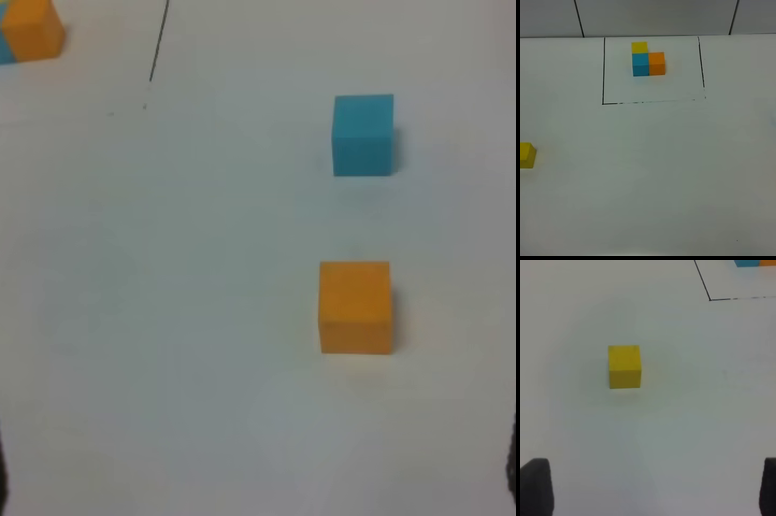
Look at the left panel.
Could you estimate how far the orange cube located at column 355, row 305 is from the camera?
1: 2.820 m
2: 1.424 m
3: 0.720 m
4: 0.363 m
4

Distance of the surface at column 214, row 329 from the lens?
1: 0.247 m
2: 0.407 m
2

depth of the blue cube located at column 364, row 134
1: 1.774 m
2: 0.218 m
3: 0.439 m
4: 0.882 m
3

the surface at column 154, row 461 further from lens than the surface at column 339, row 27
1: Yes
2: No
2

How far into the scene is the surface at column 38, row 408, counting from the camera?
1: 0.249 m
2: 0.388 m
2

